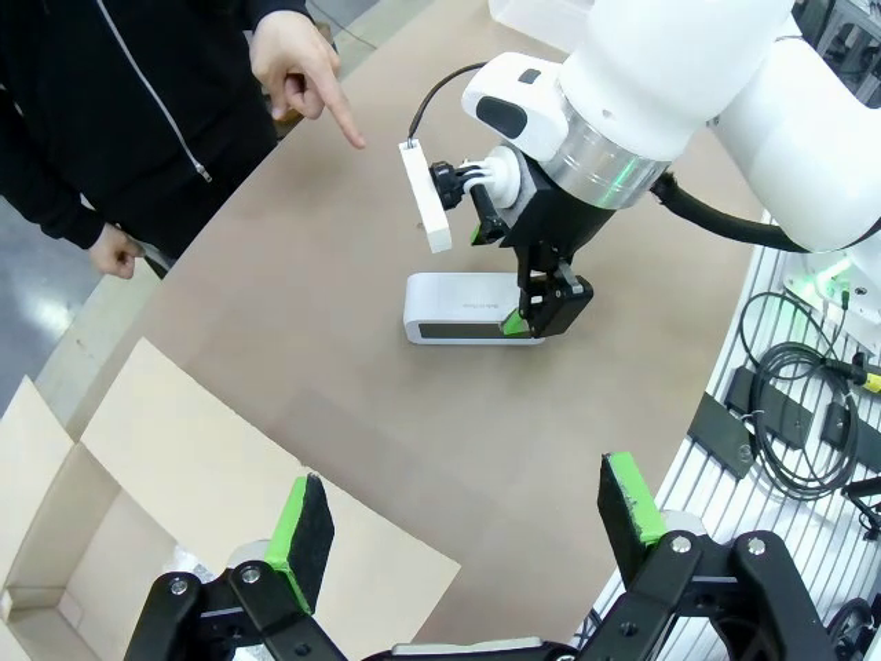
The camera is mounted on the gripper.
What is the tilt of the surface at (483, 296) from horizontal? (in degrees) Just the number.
0

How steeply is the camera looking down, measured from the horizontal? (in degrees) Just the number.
70

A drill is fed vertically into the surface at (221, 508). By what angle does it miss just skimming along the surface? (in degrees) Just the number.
89

